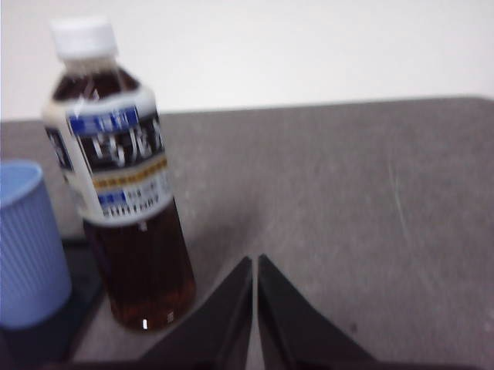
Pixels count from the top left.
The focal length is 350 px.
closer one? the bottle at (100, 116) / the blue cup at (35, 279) The bottle
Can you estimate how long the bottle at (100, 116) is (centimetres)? 20.0 cm
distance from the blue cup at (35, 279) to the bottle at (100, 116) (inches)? 5.9 in
